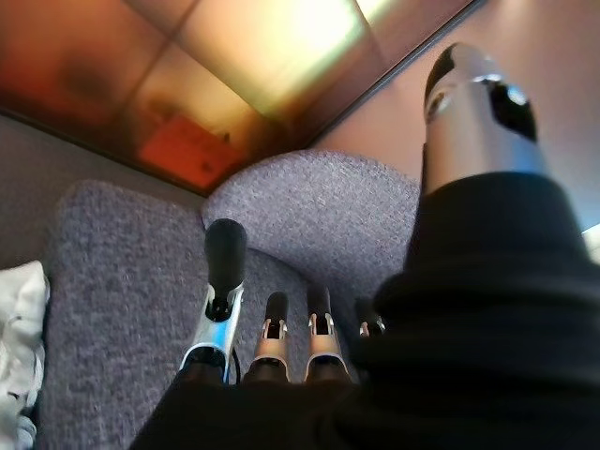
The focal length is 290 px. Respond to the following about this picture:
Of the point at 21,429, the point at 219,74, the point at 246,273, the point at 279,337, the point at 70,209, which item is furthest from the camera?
the point at 219,74

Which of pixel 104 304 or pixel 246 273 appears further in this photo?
pixel 246 273

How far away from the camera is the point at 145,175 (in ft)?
3.172

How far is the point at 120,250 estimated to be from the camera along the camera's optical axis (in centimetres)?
35.9

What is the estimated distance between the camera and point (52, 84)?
0.710 meters

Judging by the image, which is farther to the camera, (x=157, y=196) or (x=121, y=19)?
(x=157, y=196)

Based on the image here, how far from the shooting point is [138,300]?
338 mm

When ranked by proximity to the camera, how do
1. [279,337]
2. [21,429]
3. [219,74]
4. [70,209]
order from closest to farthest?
[279,337] → [21,429] → [70,209] → [219,74]

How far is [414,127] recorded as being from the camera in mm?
906

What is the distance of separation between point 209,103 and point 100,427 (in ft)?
2.777

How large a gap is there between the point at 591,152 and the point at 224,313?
0.940m

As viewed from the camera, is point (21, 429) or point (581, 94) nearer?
point (21, 429)

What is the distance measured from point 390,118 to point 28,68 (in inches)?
38.68

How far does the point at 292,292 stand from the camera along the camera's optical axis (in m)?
0.605

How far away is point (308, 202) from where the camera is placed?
54.4cm

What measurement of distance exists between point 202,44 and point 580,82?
37.55 inches

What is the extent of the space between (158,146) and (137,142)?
6.1cm

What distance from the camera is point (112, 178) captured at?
861 millimetres

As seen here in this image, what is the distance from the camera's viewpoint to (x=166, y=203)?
46.9 centimetres

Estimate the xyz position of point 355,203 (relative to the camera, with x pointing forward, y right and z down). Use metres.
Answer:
(0.592, 0.120, -0.055)

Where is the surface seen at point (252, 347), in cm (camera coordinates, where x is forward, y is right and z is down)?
(43.0, -6.6, 17.4)

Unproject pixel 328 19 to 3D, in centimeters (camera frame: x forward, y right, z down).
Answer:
(80.2, 8.7, -58.7)
